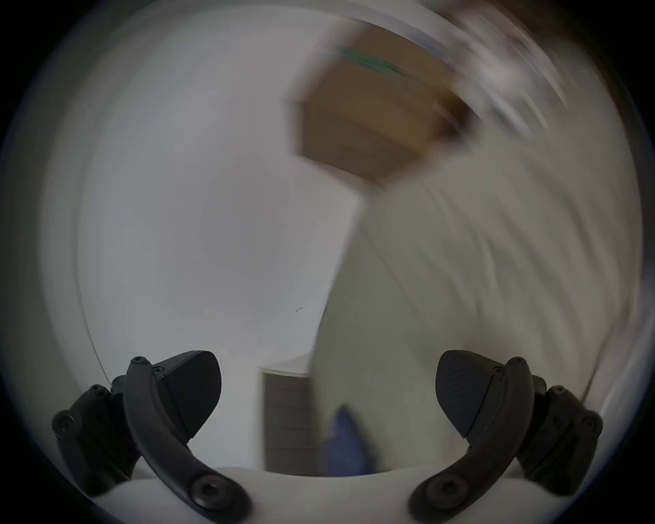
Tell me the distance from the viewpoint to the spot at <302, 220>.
1.122 m
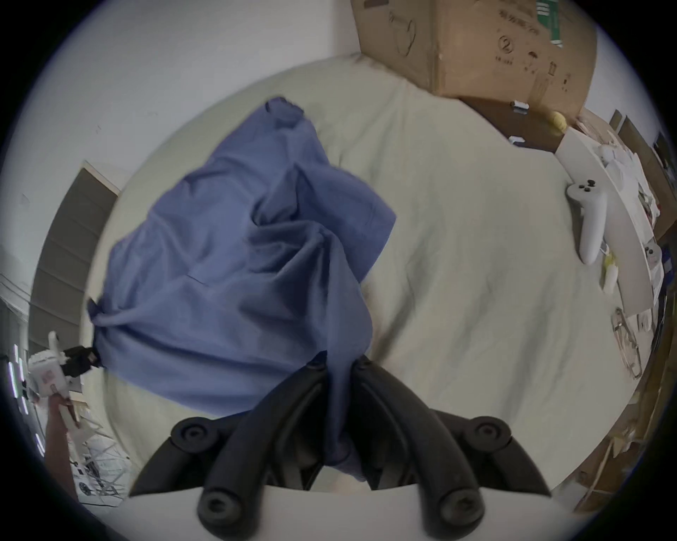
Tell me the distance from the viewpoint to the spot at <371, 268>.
0.153 m
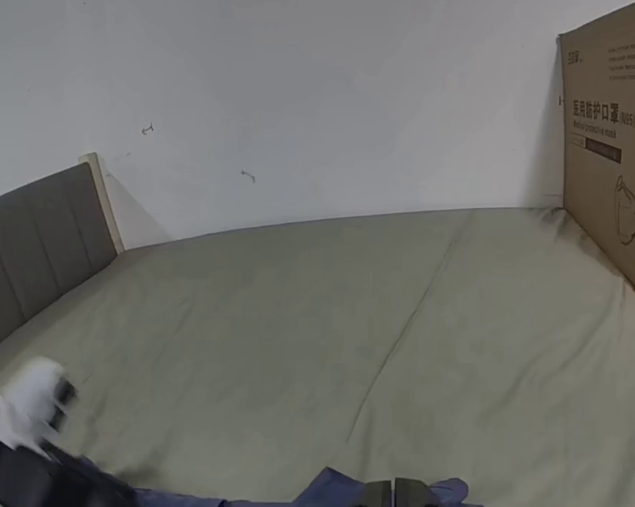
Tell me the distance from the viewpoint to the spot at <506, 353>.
0.461 m
